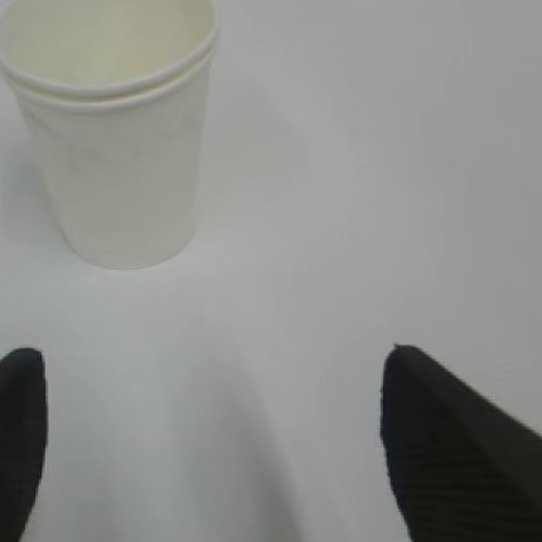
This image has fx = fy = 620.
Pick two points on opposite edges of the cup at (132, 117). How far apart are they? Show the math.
Physical span ≈ 5.7 cm
Endpoints: (20, 104), (202, 126)
Span in pixels = √((202 − 20)² + (126 − 104)²) = 183 px
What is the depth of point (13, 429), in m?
0.102
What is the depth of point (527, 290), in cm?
22.3
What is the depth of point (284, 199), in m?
0.257
